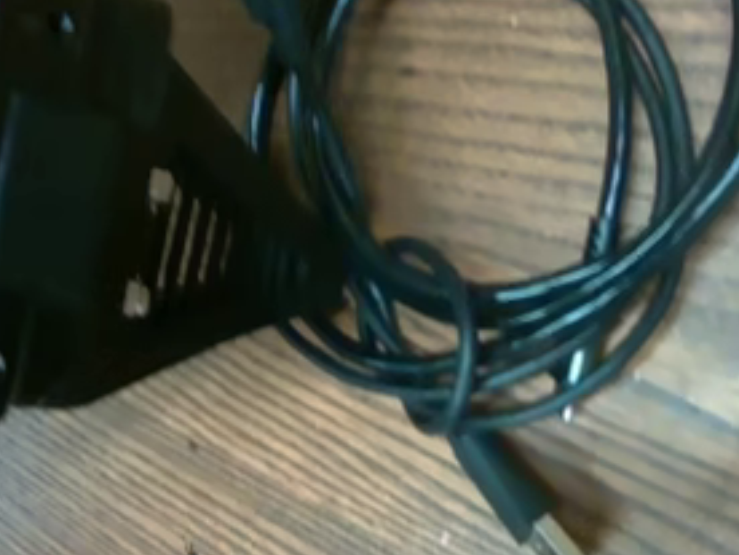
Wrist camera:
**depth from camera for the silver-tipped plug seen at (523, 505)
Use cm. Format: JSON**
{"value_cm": 18.5}

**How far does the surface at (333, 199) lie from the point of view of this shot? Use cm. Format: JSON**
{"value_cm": 20.9}

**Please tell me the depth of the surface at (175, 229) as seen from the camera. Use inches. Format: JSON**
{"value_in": 6.4}

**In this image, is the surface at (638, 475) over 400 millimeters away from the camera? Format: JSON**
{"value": false}

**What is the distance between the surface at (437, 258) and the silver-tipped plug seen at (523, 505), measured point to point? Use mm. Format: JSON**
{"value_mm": 58}

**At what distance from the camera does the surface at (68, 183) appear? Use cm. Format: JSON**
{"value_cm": 12.2}

